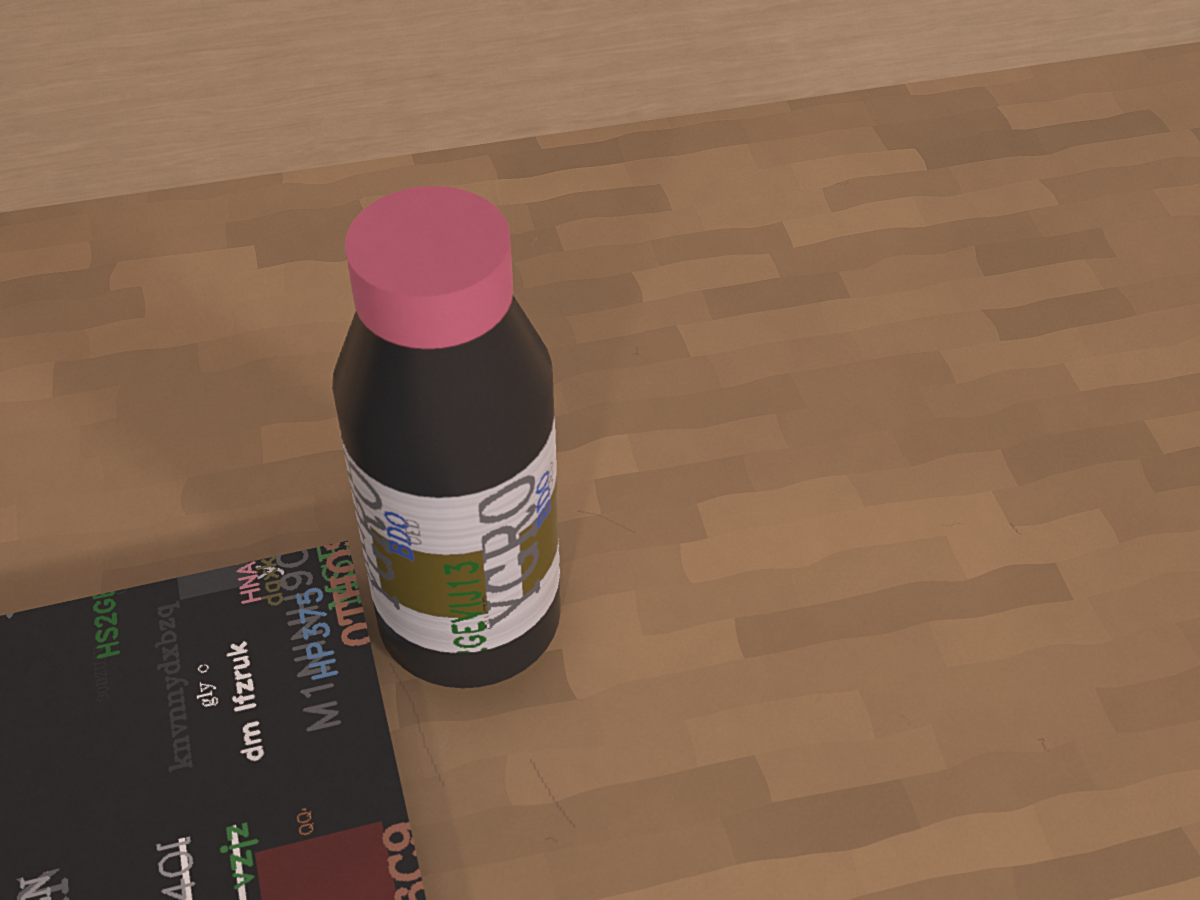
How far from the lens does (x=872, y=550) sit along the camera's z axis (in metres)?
0.382

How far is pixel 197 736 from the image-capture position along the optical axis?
0.337 meters

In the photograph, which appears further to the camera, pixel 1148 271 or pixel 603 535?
pixel 1148 271

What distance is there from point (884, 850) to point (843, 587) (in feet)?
0.225

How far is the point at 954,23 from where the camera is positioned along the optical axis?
6.107ft

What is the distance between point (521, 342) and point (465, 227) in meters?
0.026

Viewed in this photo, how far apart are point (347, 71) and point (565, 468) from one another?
58.85 inches

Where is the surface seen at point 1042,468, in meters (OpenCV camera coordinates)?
(0.114, 0.005, 0.400)

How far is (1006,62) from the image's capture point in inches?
71.28

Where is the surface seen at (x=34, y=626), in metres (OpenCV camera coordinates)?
(-0.130, 0.041, 0.355)

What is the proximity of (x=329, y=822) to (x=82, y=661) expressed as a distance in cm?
7.2

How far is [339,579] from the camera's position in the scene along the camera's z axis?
36.4cm

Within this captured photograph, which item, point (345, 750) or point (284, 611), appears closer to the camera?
point (345, 750)

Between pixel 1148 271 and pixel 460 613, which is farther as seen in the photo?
pixel 1148 271

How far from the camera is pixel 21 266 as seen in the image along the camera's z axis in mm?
449

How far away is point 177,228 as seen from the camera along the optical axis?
0.460 metres

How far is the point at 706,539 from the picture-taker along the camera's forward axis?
1.262 feet
